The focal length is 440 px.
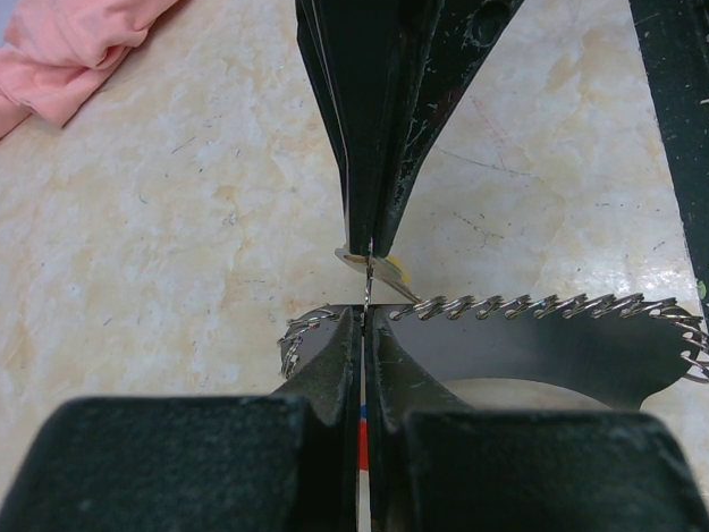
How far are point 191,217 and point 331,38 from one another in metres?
0.266

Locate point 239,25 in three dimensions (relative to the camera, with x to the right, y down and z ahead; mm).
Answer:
(-105, -221, 406)

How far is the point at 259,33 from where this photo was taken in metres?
0.389

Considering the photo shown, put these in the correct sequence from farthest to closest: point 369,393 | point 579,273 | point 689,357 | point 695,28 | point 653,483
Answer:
point 695,28 > point 579,273 > point 689,357 > point 369,393 > point 653,483

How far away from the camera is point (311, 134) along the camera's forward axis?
0.318 m

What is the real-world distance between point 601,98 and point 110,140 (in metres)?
0.403

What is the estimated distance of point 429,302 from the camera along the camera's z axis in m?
0.155

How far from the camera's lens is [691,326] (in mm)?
155

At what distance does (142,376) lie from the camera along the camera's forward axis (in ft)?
0.958

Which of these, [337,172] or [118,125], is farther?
[118,125]

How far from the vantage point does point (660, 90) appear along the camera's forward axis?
248mm

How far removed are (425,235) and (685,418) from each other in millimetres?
146

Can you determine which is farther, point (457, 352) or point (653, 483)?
point (457, 352)

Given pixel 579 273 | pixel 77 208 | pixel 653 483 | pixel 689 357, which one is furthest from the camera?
pixel 77 208

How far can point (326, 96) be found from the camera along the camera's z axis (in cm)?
14.1

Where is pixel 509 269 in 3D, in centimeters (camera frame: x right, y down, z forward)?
(8.1, 0.2, 22.8)

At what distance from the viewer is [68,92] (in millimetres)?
444

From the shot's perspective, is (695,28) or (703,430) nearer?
(703,430)

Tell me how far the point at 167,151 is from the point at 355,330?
12.52 inches

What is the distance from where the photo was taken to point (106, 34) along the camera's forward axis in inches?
16.36

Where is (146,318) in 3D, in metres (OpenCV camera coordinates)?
(-0.144, 0.036, 0.310)

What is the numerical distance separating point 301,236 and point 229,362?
8.9 cm

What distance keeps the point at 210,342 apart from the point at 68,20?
36.7cm
